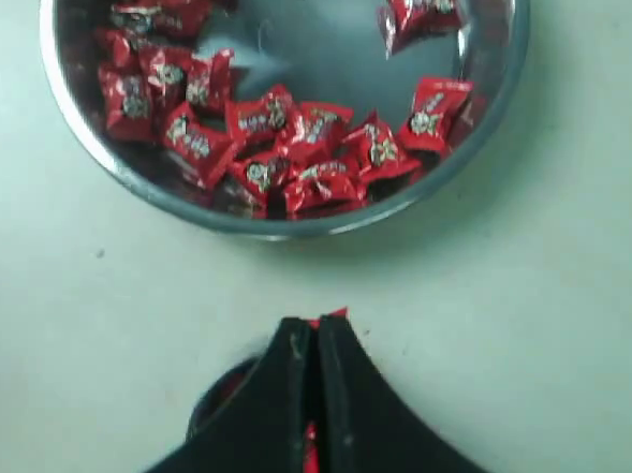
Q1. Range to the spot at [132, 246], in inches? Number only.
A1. 10.8

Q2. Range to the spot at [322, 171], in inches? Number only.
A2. 10.1

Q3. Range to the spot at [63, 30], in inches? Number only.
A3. 9.9

